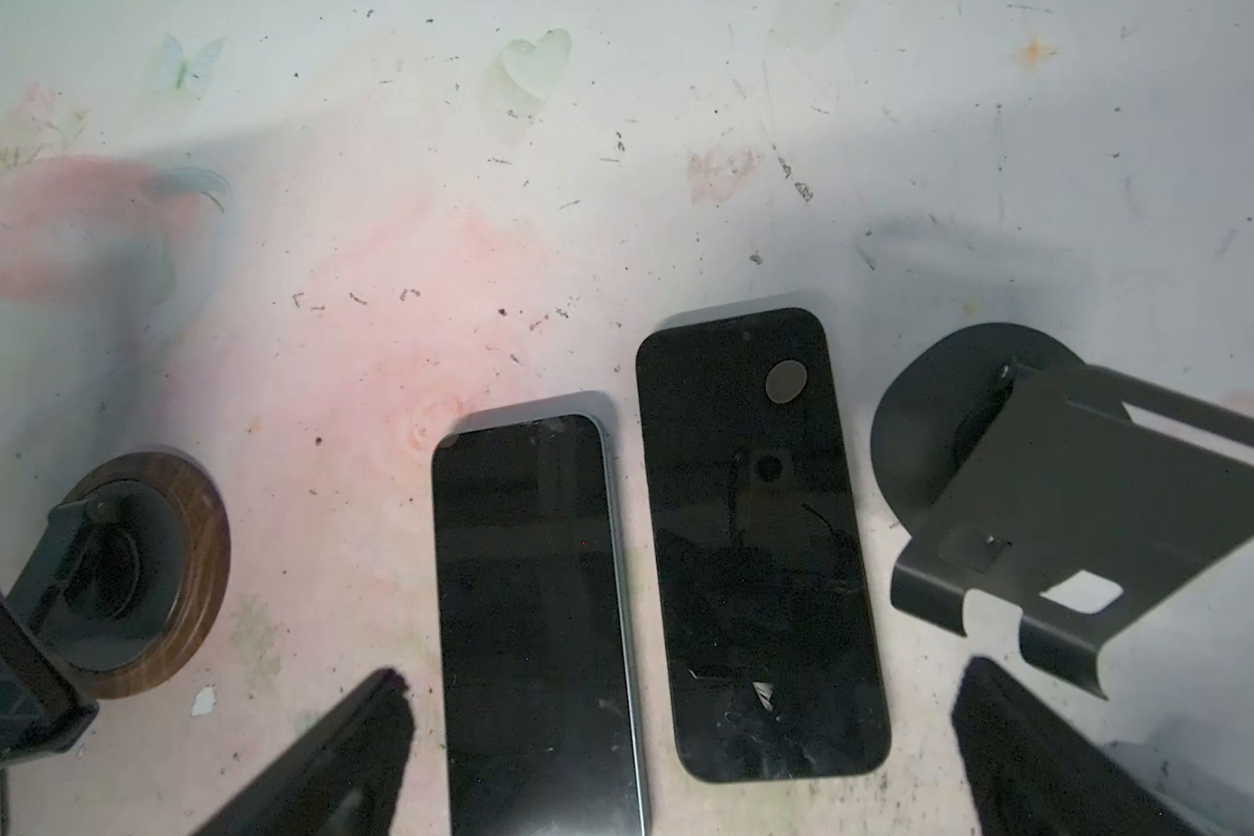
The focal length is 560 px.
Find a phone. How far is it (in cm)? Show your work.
Pixel: (779, 707)
Opposite edges: (657, 567), (857, 535)
Apparent size = sqrt((857 - 657)^2 + (567 - 535)^2) = 203 px
Real size ≈ 7.1 cm
Distance = focal length * real size / apparent size = 560 * 7.1 / 203 = 19.6 cm
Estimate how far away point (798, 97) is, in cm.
23.5
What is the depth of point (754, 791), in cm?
19.2
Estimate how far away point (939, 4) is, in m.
0.233
